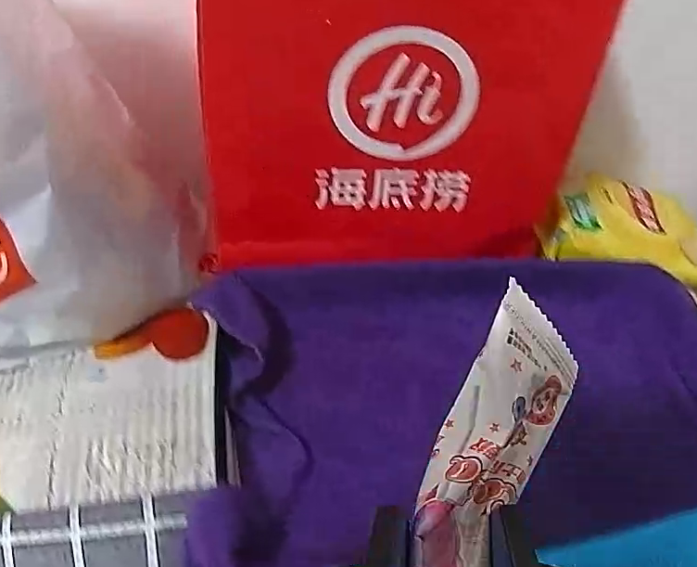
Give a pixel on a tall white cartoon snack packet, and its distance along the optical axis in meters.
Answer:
(500, 439), 0.113 meters

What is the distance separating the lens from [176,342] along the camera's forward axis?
370 mm

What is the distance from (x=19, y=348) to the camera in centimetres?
33.6

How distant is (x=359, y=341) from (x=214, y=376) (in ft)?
0.34

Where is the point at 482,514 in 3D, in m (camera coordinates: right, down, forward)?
(0.025, 0.044, 0.101)

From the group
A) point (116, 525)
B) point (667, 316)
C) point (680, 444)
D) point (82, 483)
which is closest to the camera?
point (116, 525)

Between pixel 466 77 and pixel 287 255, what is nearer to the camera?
pixel 466 77

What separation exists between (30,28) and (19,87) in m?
0.03

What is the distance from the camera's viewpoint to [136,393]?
33.8cm

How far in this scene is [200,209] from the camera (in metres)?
0.41

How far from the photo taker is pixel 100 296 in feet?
1.10

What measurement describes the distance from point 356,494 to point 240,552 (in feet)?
0.26

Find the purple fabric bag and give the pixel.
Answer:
[458,374]

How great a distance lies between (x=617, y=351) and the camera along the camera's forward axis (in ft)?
1.22

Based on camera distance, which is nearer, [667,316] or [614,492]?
[614,492]

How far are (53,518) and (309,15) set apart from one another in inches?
11.44

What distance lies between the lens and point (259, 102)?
1.004ft

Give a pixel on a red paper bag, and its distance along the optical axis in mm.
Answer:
(402, 77), 304 mm

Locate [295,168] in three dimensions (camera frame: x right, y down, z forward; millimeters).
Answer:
(-33, -69, 340)

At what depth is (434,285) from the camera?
0.39 metres
